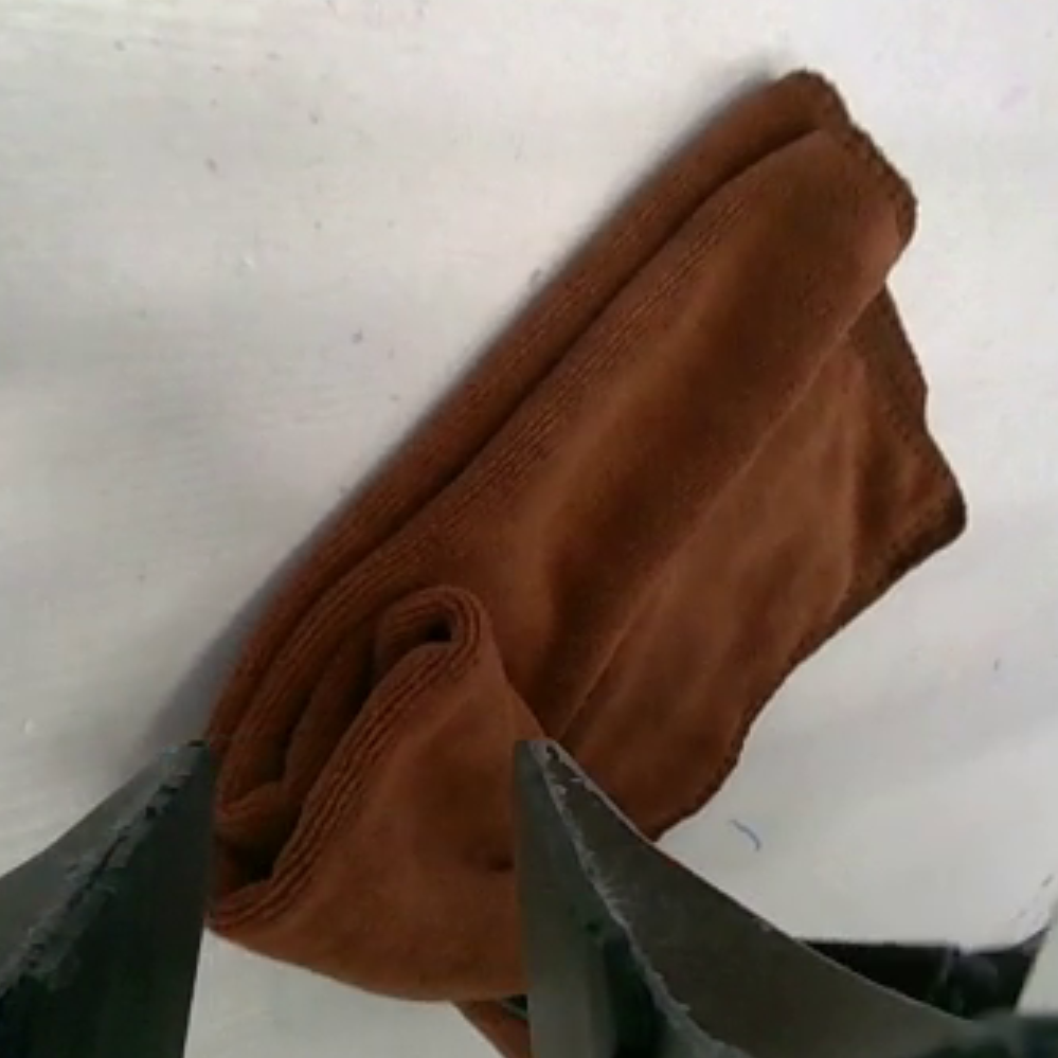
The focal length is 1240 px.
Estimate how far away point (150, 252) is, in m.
0.206
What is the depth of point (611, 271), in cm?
26.3
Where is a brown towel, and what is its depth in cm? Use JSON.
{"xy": [684, 471], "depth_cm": 27.7}
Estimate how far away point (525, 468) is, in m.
0.254
